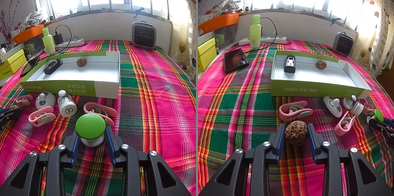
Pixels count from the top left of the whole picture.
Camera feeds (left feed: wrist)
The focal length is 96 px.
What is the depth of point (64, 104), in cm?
13.7
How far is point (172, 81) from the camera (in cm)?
17.6
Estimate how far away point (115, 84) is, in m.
0.139
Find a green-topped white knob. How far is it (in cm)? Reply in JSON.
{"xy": [91, 127], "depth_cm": 10.3}
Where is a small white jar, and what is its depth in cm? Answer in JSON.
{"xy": [67, 106], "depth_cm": 13.6}
